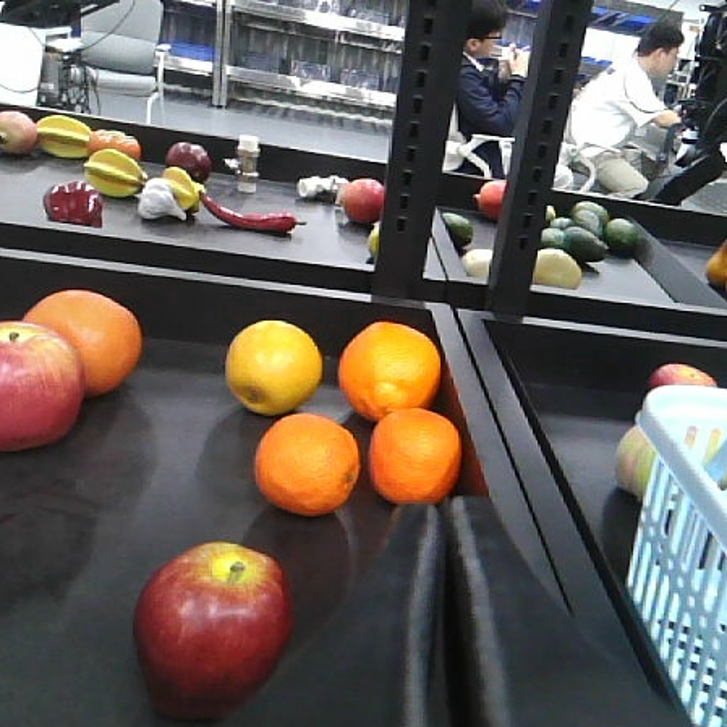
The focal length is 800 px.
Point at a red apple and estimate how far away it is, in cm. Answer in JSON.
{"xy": [15, 381], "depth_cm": 56.5}
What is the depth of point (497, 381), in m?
0.72
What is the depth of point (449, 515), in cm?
12.5
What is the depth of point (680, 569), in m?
0.47
